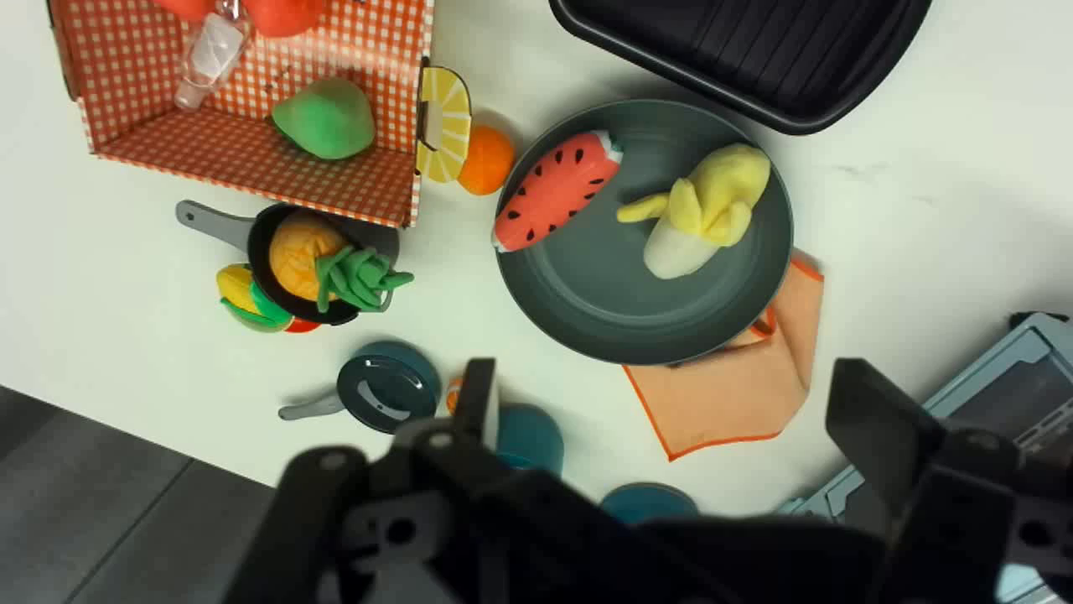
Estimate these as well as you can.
For this image, determine the depth of the watermelon plush.
=> 19.6 in
gripper aperture needed for the watermelon plush?
=> 2.0 in
I want to know how far the box is from the camera.
=> 19.6 in
Work out how long the watermelon plush is.
=> 4.9 in
Find the real distance, not the image one, between the box @ column 242, row 169 and the watermelon plush @ column 557, row 191.
=> 10.0 in
